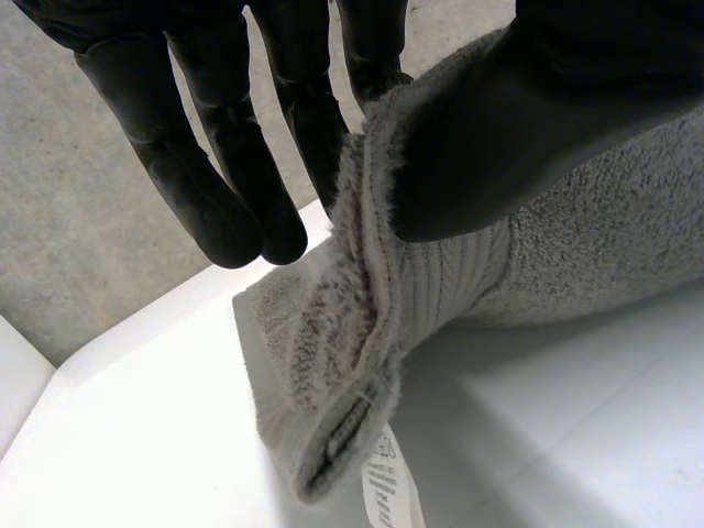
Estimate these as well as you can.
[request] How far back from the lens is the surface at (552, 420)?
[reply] The surface at (552, 420) appears at a camera distance of 16.1 cm.
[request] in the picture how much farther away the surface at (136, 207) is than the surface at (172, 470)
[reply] The depth of the surface at (136, 207) exceeds that of the surface at (172, 470) by 32.2 cm.
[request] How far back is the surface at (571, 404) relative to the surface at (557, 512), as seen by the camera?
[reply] Along the optical axis, the surface at (571, 404) is offset behind the surface at (557, 512) by 2.9 cm.
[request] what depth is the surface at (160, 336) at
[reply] The photo places the surface at (160, 336) at a depth of 46.7 cm.
